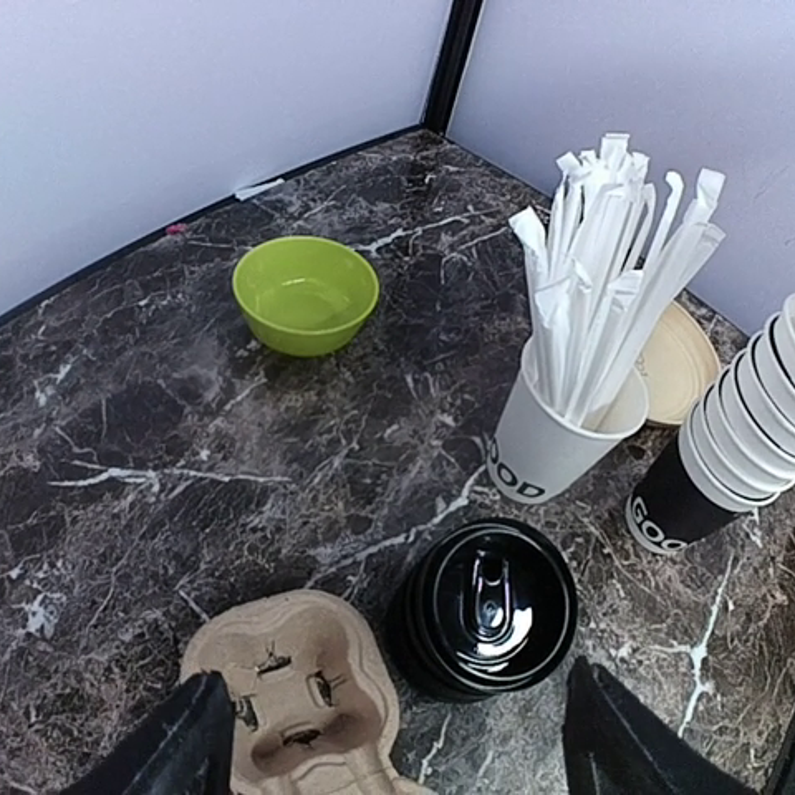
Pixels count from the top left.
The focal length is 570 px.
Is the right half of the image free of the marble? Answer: yes
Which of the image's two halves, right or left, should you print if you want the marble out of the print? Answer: right
